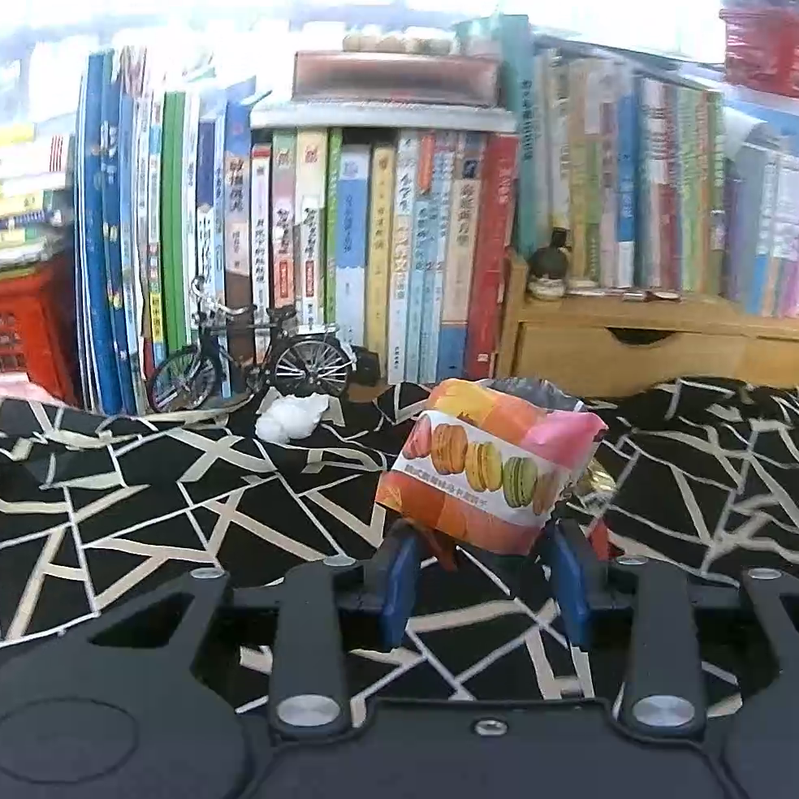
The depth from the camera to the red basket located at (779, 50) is 49.7 cm.
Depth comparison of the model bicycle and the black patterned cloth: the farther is the model bicycle.
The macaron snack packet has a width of 4.2 cm.
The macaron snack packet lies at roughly 15.4 cm from the camera.
